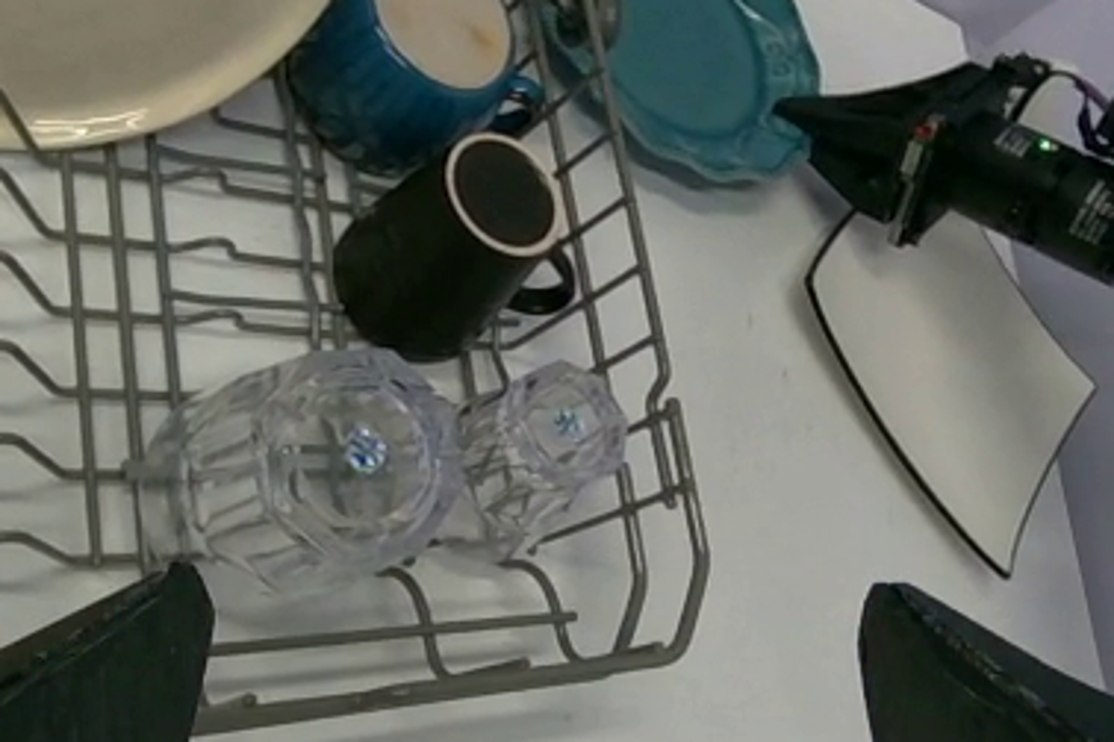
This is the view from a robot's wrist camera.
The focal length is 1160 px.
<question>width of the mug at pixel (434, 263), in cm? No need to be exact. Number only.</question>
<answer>7</answer>
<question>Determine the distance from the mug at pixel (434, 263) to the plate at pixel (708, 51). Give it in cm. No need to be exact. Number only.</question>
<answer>31</answer>
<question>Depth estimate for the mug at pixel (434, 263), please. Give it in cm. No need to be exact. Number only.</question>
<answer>42</answer>
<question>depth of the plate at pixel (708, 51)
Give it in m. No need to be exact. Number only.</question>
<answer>0.66</answer>
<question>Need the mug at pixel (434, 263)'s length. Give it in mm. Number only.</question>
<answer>92</answer>
